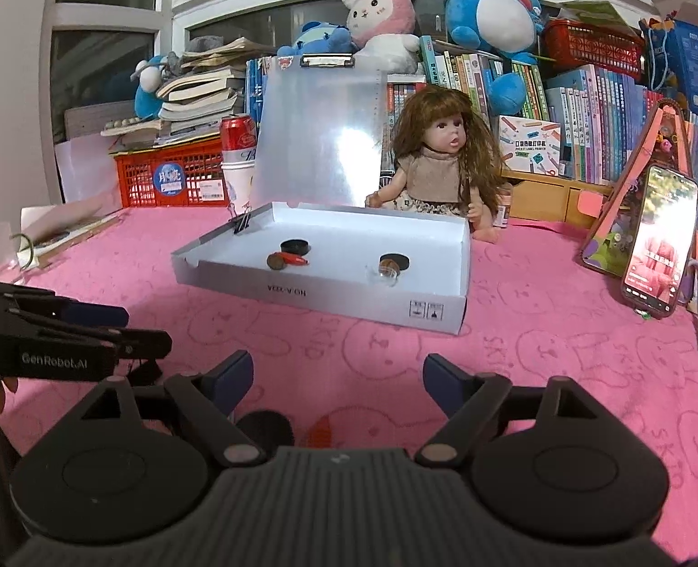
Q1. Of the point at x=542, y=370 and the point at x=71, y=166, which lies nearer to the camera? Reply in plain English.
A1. The point at x=542, y=370, it seems.

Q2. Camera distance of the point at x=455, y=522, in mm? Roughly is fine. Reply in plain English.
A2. Around 39 millimetres.

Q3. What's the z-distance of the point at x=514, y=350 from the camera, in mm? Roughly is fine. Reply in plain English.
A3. Roughly 246 millimetres.

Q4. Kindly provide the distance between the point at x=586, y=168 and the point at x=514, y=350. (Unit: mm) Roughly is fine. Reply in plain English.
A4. They're about 464 millimetres apart.

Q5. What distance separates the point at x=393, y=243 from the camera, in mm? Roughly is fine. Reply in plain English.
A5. That's 434 millimetres.

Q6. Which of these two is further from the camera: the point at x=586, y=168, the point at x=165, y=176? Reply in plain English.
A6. I think the point at x=165, y=176.

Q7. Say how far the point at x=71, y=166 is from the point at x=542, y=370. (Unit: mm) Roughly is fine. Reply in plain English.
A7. About 920 millimetres.

